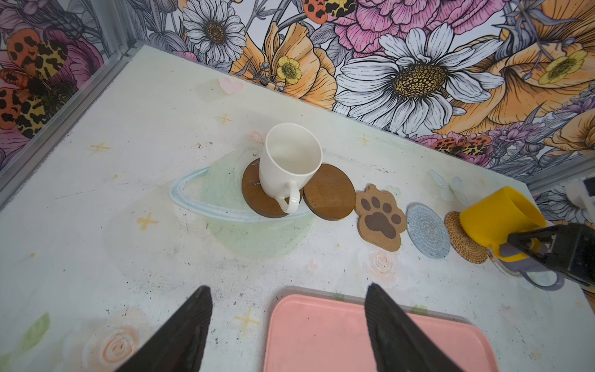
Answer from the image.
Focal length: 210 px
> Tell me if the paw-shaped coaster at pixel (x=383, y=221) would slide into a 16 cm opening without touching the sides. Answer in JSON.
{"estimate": true}
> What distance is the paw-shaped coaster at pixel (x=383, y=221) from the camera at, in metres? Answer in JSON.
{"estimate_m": 0.407}
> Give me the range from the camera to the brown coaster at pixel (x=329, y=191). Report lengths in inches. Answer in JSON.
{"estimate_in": 15.6}
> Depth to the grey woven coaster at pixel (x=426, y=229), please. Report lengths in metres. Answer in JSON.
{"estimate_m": 0.432}
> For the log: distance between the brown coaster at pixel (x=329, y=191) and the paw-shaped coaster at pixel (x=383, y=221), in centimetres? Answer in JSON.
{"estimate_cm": 12.1}
